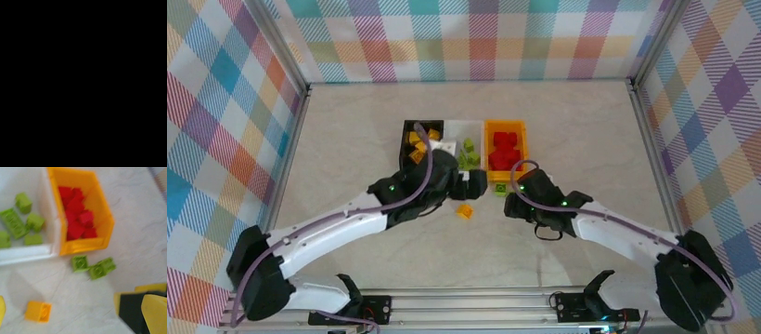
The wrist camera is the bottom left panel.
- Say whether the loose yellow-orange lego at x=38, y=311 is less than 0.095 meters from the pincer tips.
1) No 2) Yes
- 1)
